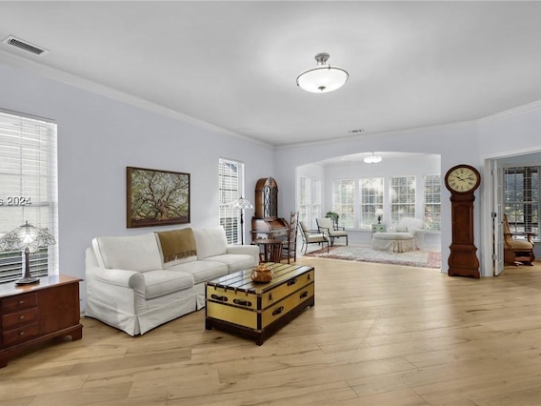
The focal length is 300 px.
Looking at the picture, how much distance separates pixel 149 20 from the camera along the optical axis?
7.65 ft

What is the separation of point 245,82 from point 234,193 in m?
2.89

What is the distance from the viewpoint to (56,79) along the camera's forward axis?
323 cm

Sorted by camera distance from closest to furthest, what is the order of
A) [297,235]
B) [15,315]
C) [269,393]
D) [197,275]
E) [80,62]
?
[269,393]
[15,315]
[80,62]
[197,275]
[297,235]

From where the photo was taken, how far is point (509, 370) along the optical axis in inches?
94.1

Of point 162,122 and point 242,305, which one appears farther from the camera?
point 162,122

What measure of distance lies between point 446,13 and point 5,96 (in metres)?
3.95

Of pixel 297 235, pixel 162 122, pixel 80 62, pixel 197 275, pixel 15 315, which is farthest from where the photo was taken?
pixel 297 235

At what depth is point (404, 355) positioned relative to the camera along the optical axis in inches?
103

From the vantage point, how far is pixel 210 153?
17.7ft

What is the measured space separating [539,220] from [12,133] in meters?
9.53

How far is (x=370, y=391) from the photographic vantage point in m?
2.11

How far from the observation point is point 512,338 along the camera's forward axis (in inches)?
116

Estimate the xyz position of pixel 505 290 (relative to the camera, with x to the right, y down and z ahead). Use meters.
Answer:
(3.44, 1.28, 4.55)

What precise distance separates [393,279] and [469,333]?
208 centimetres

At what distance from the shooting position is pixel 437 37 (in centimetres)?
265

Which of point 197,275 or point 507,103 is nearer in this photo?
point 197,275

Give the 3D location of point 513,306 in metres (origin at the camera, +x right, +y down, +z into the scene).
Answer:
(3.01, 1.28, 3.85)

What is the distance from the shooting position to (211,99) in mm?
4119

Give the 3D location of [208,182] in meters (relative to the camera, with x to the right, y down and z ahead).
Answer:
(-1.11, -0.36, 5.32)

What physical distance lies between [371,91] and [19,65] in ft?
12.9

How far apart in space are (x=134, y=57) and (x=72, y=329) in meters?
2.68
